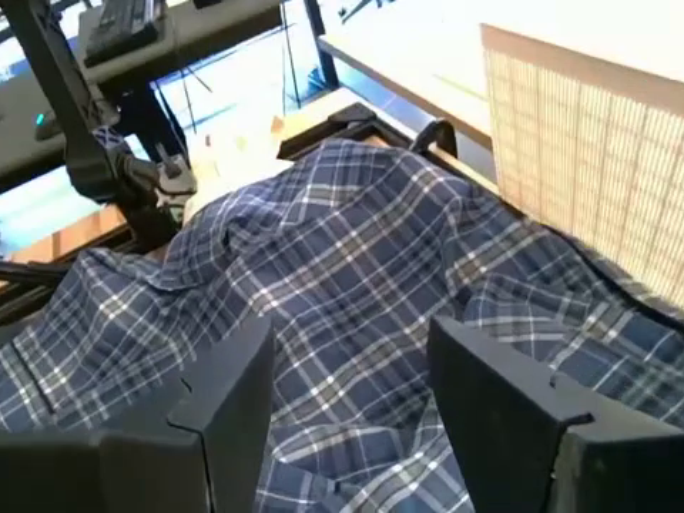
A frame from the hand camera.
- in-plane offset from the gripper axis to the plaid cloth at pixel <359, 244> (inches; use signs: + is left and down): -1.5, 3.8
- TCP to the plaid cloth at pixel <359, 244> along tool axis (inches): 13.8
